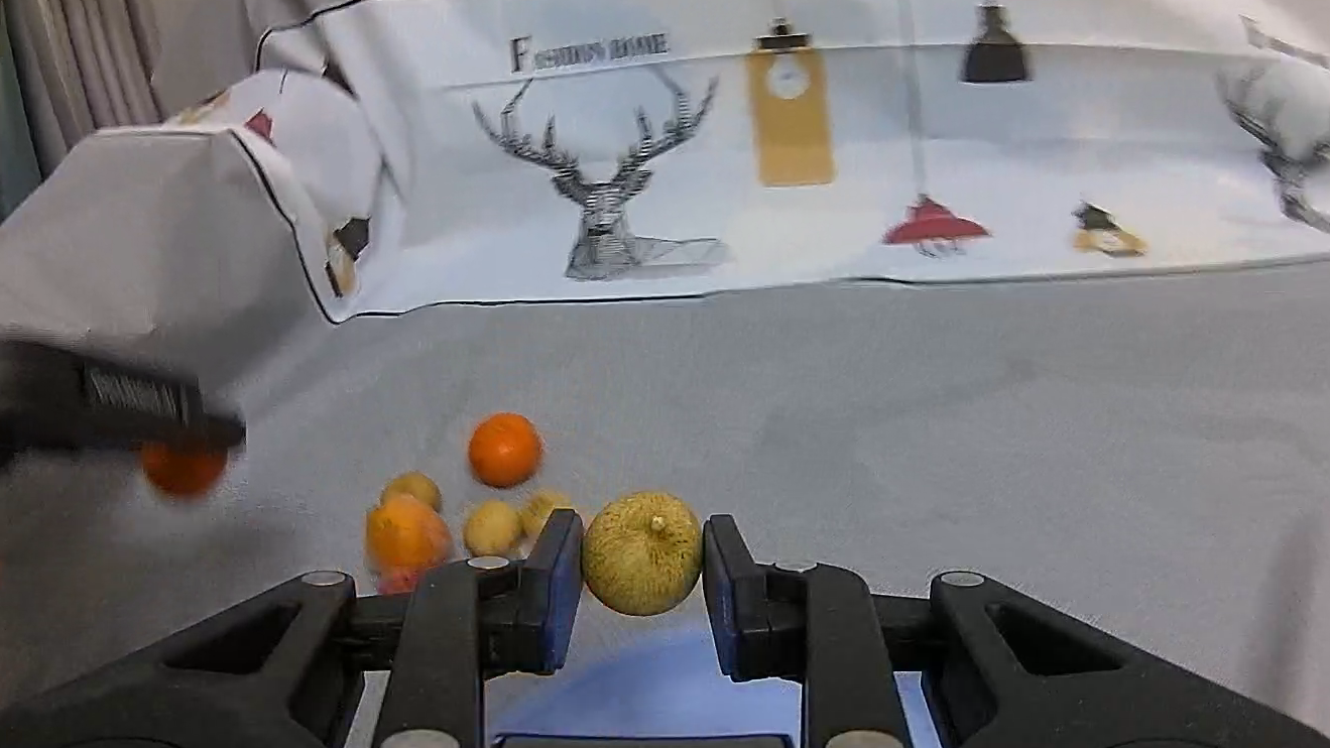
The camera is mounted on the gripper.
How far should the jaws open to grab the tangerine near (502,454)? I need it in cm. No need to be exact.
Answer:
4
